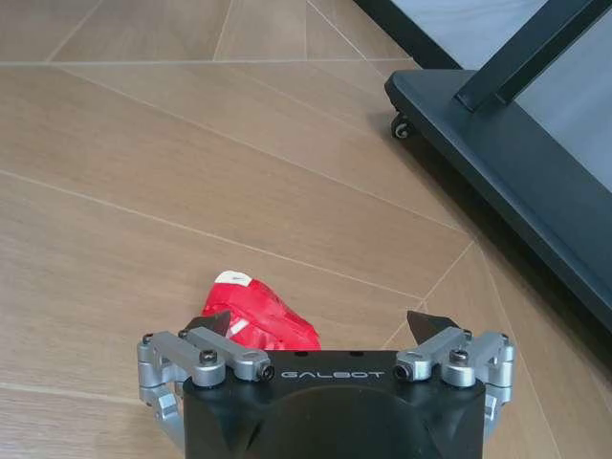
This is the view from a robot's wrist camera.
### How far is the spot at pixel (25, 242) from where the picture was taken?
It's roughly 0.251 meters from the lens.

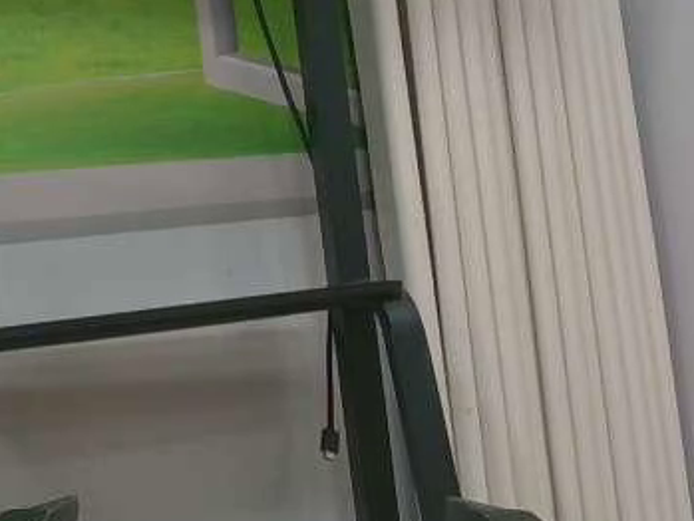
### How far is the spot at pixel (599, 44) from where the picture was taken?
It's roughly 1.102 meters from the lens.

